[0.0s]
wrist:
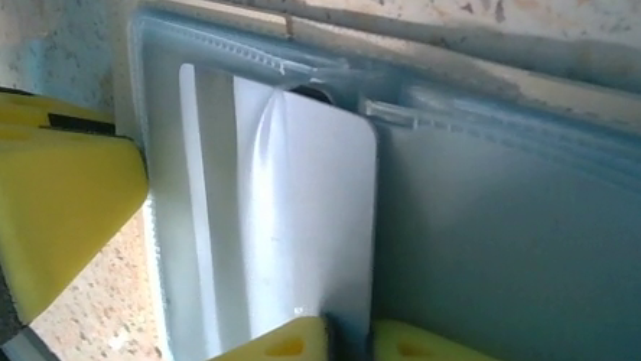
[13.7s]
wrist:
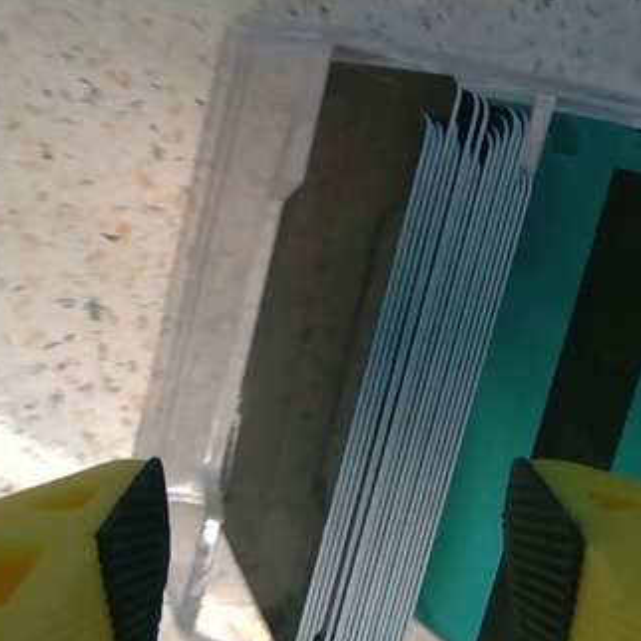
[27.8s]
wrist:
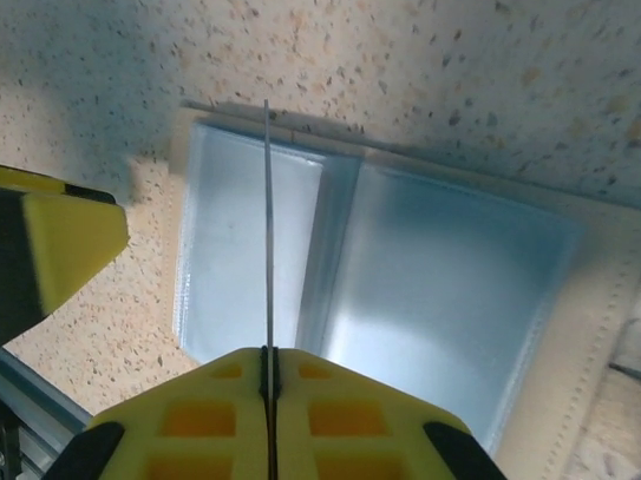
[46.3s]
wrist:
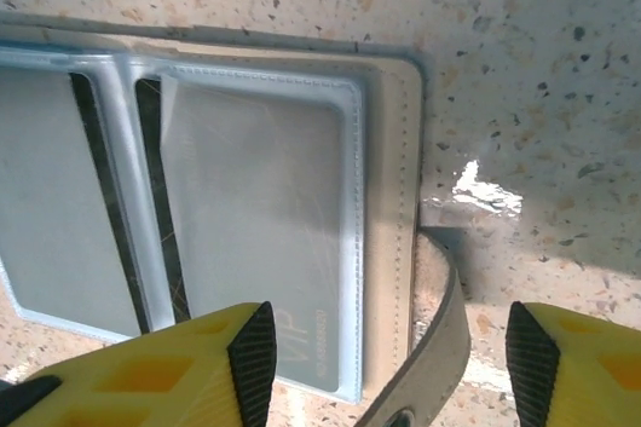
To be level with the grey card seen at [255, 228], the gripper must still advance 3.9 centimetres.
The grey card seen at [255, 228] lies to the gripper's left.
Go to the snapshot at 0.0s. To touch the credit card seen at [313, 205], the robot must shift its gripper 0.6 centimetres to the left, 2.1 centimetres up and 1.0 centimetres forward.
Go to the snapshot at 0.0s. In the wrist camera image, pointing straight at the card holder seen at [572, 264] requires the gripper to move up.
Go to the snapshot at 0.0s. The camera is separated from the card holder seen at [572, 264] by 7.2 centimetres.
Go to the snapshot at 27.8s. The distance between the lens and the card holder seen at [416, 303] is 14.4 centimetres.
